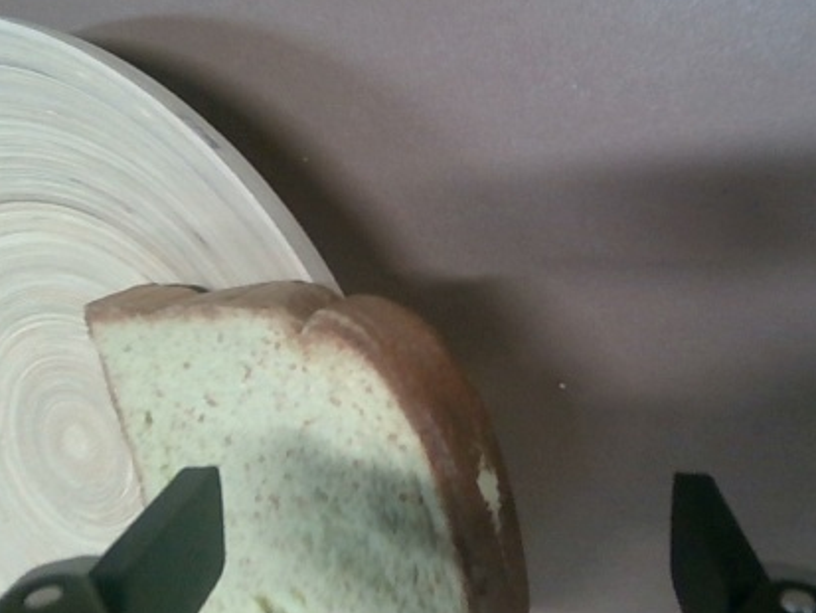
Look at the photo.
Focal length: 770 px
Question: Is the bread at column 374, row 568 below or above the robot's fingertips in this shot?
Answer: Below

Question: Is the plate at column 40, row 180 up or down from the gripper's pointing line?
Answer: Up

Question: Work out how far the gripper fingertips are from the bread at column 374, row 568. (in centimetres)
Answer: About 2.5 centimetres

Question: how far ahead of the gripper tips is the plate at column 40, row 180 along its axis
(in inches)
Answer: About 3.7 inches

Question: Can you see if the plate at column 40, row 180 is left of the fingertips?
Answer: Yes

